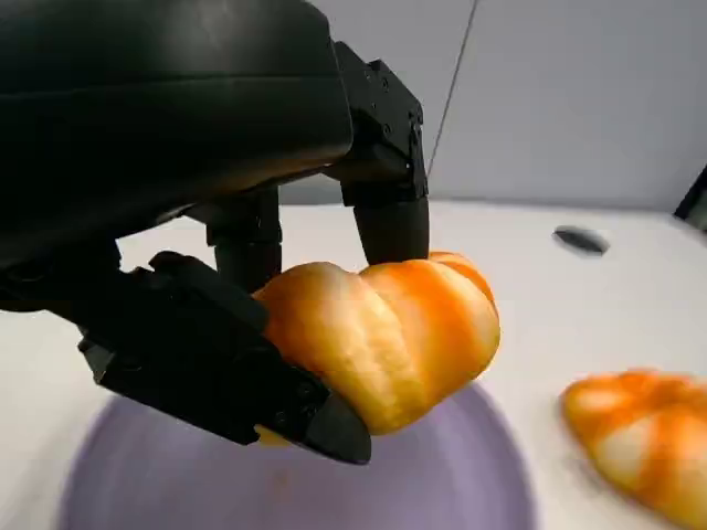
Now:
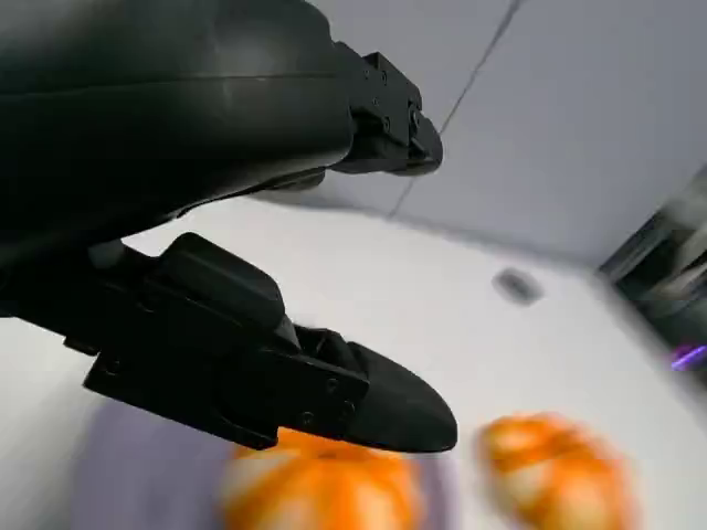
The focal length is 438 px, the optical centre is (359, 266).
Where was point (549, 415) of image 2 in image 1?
[644, 371]
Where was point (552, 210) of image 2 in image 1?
[600, 150]
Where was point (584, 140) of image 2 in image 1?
[619, 59]
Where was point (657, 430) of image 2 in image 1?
out of view
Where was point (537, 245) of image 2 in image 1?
[592, 195]
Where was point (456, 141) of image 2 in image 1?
[471, 94]
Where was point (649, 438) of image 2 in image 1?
out of view
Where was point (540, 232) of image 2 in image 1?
[592, 178]
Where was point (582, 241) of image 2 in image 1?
[645, 179]
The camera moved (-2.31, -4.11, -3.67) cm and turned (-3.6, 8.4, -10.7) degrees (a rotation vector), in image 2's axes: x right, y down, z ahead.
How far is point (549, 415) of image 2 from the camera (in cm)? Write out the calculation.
In image 1: (644, 371)
Lens distortion: small
Corrected for the turn = (644, 371) rotated by (3.6, -8.4, 10.7) degrees = (538, 376)
Parallax in y = 376 - 415 = -39 px
Pixels from centre = 376 - 266 = 110 px
Depth = (focal length · move down - pixels from centre · move ahead) / parallax = (438 · (-4.11) - 110 · (-3.67)) / (-39) = (-1800.18 - (-403.7)) / (-39) = -1396.48 / (-39) = 35.8 cm
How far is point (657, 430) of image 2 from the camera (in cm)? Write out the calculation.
In image 1: out of view, so can't triangulate
Estimated depth ≈ 39.1 cm
